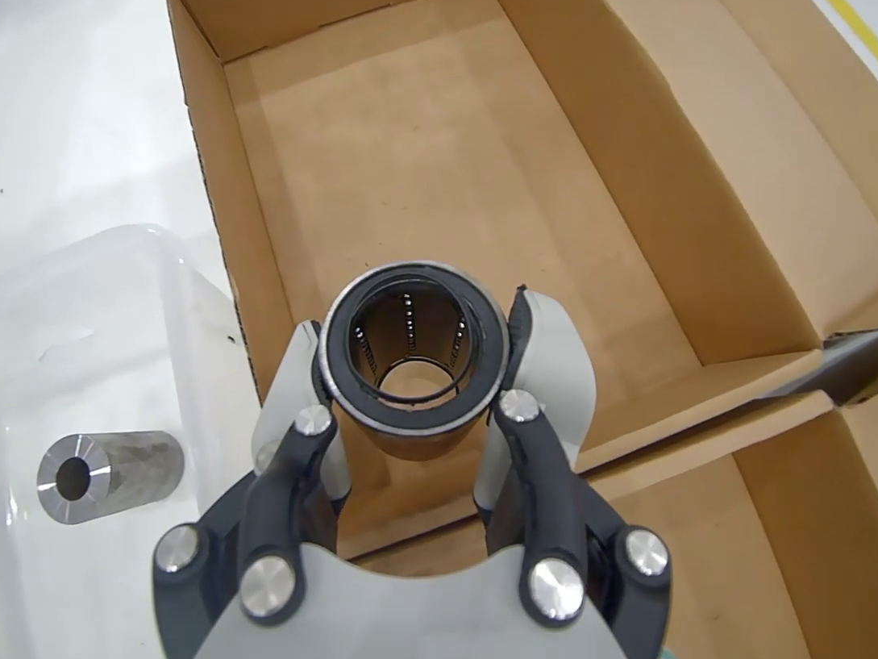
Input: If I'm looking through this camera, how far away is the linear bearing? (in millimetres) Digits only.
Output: 97
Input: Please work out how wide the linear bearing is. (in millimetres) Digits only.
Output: 52
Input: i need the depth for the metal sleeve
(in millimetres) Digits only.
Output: 155
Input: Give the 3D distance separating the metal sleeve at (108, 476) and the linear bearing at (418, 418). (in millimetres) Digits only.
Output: 148
